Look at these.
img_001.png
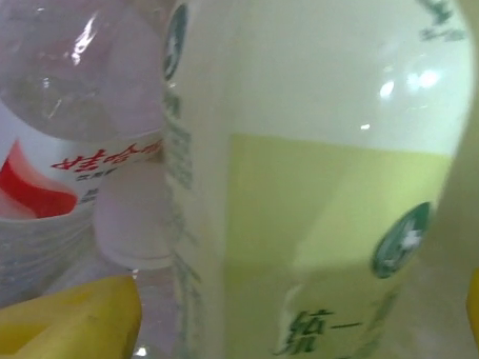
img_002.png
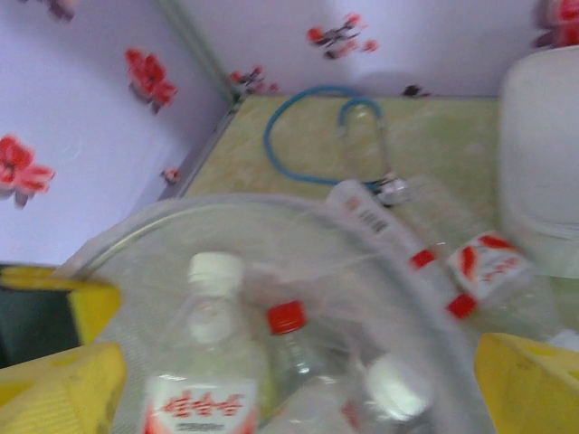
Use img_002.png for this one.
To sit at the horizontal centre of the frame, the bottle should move left.
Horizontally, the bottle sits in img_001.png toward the right.
